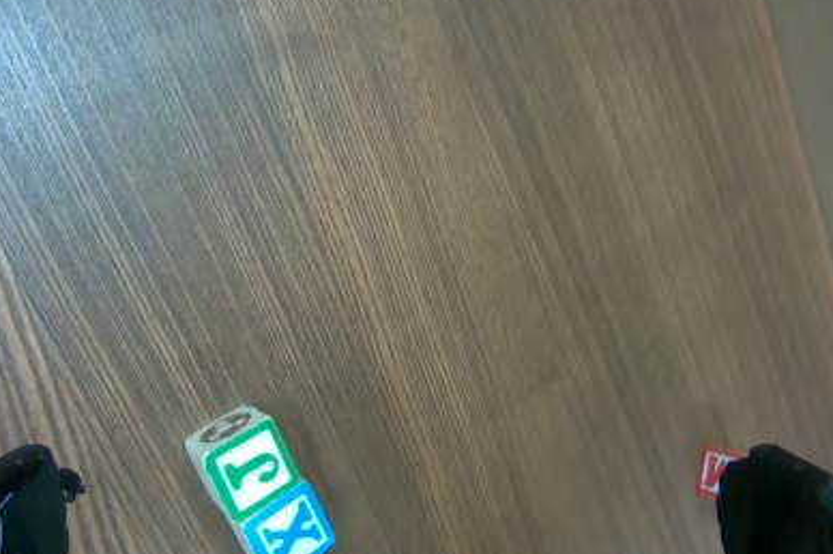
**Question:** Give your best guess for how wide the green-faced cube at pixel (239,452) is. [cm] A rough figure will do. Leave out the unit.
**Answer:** 3

